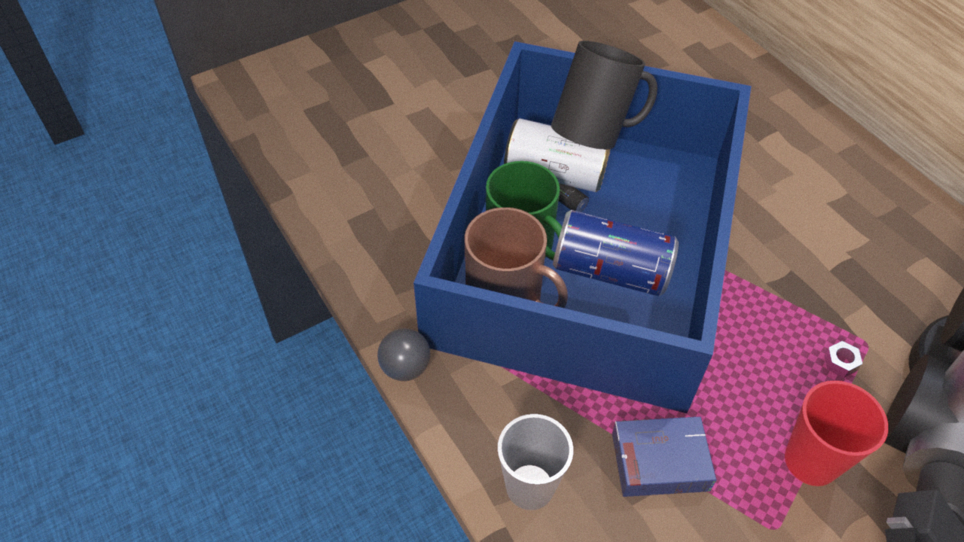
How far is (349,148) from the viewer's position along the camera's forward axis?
3.708ft

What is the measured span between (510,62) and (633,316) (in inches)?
13.91

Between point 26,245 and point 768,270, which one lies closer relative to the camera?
point 768,270

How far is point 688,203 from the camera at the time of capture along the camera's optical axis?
1072 millimetres

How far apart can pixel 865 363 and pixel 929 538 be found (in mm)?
260

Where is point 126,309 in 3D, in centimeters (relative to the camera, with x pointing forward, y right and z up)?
(183.3, -77.4, -8.4)

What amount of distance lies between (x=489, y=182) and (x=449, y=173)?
0.150 m

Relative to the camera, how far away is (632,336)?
0.814 m

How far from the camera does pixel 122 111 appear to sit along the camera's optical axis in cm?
221.1

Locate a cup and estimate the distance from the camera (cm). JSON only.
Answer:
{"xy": [534, 459], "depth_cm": 84.6}

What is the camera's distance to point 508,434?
793 mm

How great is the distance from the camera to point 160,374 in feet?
5.699

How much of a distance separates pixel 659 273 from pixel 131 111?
5.859 feet

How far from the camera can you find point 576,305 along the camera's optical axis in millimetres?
976

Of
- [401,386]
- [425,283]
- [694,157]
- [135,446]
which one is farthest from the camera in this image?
[135,446]

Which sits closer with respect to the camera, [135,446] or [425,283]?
[425,283]

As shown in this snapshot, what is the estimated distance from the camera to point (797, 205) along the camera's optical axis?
3.531 ft

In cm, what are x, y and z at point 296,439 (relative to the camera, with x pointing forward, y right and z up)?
(165.2, -36.4, -33.0)

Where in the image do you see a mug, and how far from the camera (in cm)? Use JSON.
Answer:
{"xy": [509, 249], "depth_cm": 96.8}
